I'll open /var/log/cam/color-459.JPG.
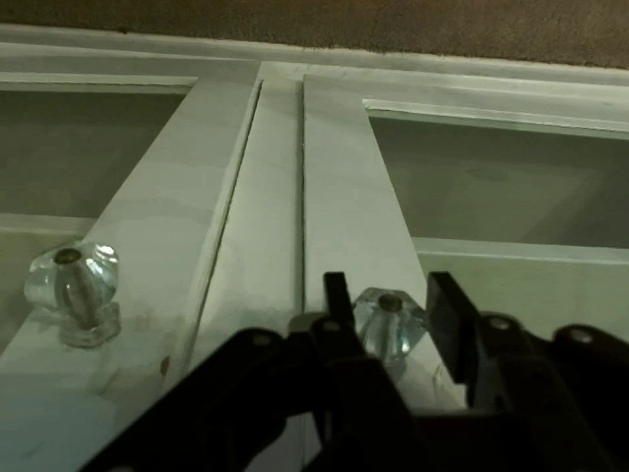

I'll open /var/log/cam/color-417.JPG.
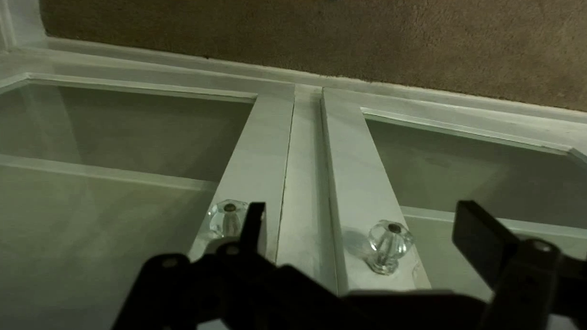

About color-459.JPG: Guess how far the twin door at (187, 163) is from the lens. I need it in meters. The twin door at (187, 163) has a depth from the camera of 0.307 m.
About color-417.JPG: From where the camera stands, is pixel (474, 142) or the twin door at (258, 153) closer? In the comparison between pixel (474, 142) and the twin door at (258, 153), the closer to the camera is the twin door at (258, 153).
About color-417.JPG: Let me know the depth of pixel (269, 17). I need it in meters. From the lens, pixel (269, 17) is about 0.670 m away.
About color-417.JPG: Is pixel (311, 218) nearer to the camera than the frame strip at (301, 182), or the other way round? Looking at the frame strip at (301, 182) and pixel (311, 218), the camera sits closer to pixel (311, 218).
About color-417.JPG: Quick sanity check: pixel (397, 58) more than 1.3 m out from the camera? No
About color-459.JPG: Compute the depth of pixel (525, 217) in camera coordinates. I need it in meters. The distance from the camera to pixel (525, 217) comes out to 0.635 m.
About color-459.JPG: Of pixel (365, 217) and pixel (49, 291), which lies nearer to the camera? Between pixel (365, 217) and pixel (49, 291), the lens is nearest to pixel (49, 291).
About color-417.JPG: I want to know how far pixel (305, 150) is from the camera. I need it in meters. The distance between the lens and pixel (305, 150) is 0.439 m.
